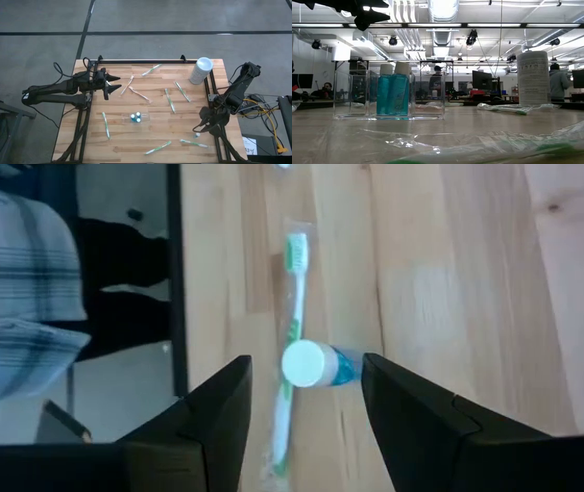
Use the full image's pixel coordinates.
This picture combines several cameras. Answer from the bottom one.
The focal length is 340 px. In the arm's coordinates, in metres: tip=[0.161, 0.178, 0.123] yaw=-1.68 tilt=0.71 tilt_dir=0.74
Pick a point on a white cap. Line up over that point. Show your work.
White cap: at (304, 364)
Going straight down, the gripper lands at: (409, 359)
Gap right in the picture ≈ -0.028 m
Gap up in the picture ≈ 0.000 m
Picture right, in the arm's axes = (cos(yaw), sin(yaw)) = (cos(-1.68), sin(-1.68)) = (-0.109, -0.994)
Picture up, in the arm's axes = (-sin(yaw), cos(yaw)) = (0.994, -0.109)
Move = gap right × picture right + gap up × picture up = -0.028 × (-0.109, -0.994) + 0.000 × (0.994, -0.109) = (0.003, 0.028) m
New position = tip + move = (0.161, 0.178) + (0.003, 0.028) = (0.164, 0.206) m
Length of the move = √(0.003² + 0.028²) = 0.028 m
Already lined up (within 0.02 m)? 0.028 ≥ 0.02, so no
